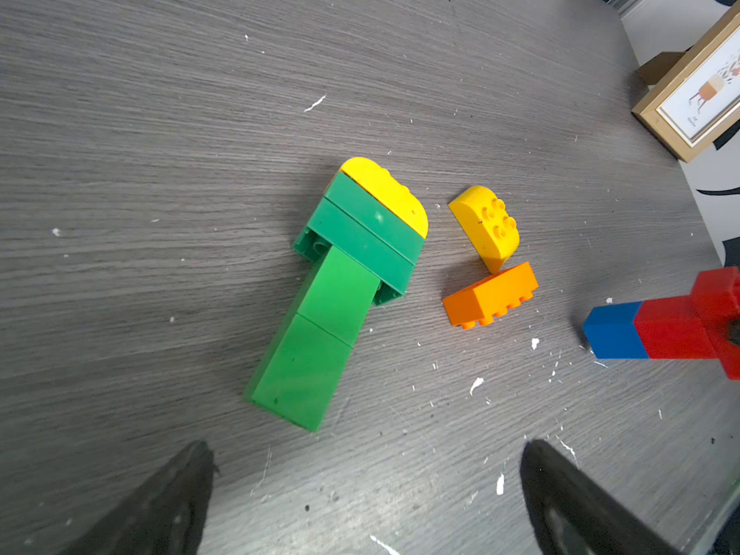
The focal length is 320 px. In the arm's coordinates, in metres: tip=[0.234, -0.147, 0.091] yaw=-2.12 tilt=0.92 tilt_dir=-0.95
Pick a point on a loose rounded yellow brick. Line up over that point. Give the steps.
Loose rounded yellow brick: at (485, 228)
Spot straight below the gripper: (289, 439)
Error right in the picture ≈ 0.129 m
Error up in the picture ≈ 0.130 m
Picture right, in the arm's axes = (cos(yaw), sin(yaw)) = (cos(-2.12), sin(-2.12)) = (-0.522, -0.853)
Picture up, in the arm's axes = (-sin(yaw), cos(yaw)) = (0.853, -0.522)
Move = error right × picture right + error up × picture up = 0.129 × (-0.522, -0.853) + 0.130 × (0.853, -0.522) = (0.044, -0.178) m
Goal = tip + move = (0.234, -0.147) + (0.044, -0.178) = (0.278, -0.325) m
Length of the move = √(0.044² + (-0.178)²) = 0.183 m
Lined up to begin with (within 0.02 m)? 0.183 ≥ 0.02, so no
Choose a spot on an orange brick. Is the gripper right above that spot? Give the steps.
Orange brick: at (487, 295)
Spot straight below the gripper: (289, 439)
Error right in the picture ≈ 0.111 m
Error up in the picture ≈ 0.076 m
Picture right, in the arm's axes = (cos(yaw), sin(yaw)) = (cos(-2.12), sin(-2.12)) = (-0.522, -0.853)
Picture up, in the arm's axes = (-sin(yaw), cos(yaw)) = (0.853, -0.522)
Move = error right × picture right + error up × picture up = 0.111 × (-0.522, -0.853) + 0.076 × (0.853, -0.522) = (0.007, -0.134) m
Goal = tip + move = (0.234, -0.147) + (0.007, -0.134) = (0.241, -0.281) m
Length of the move = √(0.007² + (-0.134)²) = 0.134 m
Lined up (within 0.02 m)? 0.134 ≥ 0.02, so no
